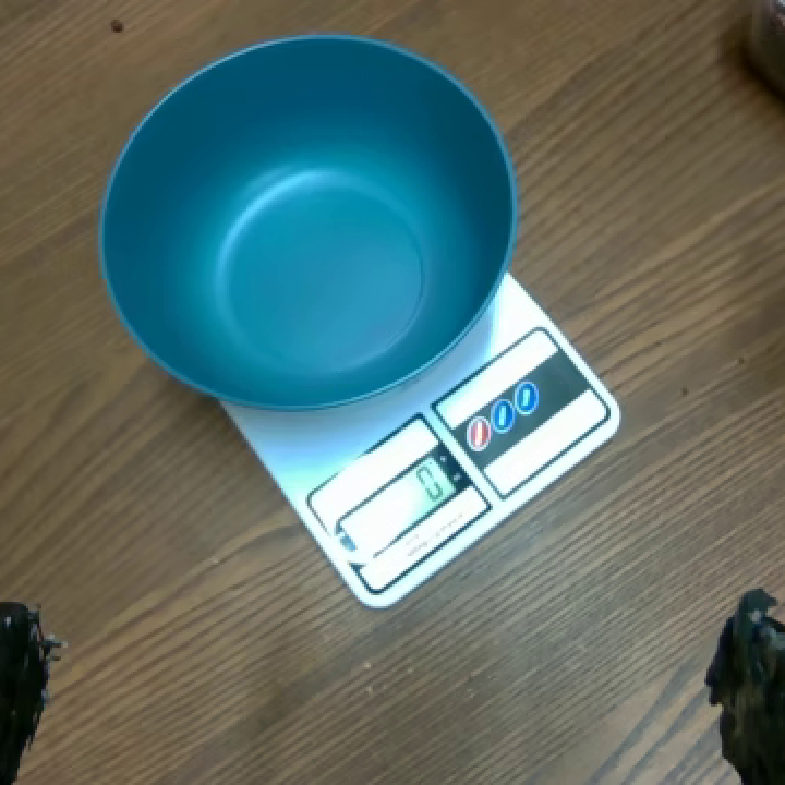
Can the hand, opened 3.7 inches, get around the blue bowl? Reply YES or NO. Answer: NO.
